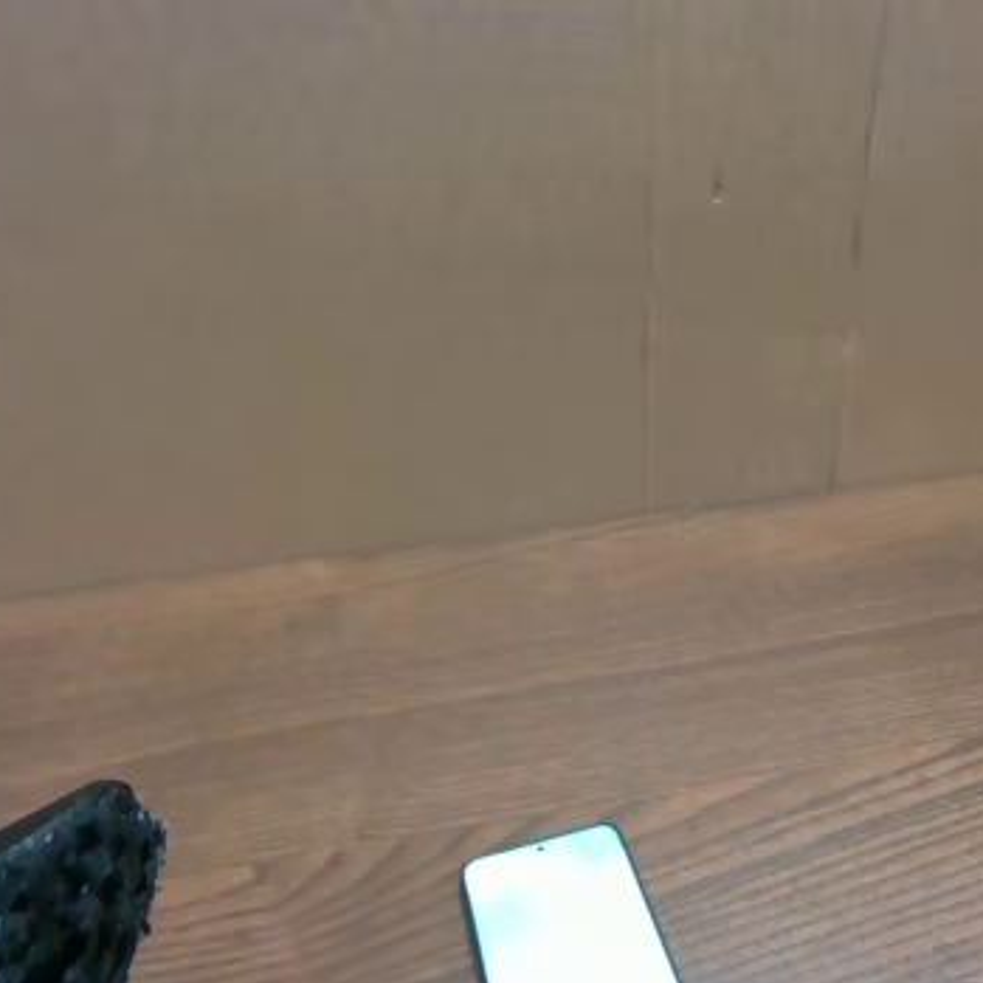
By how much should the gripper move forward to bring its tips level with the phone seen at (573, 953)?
18.7 cm.
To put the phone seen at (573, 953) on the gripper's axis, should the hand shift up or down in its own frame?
Down.
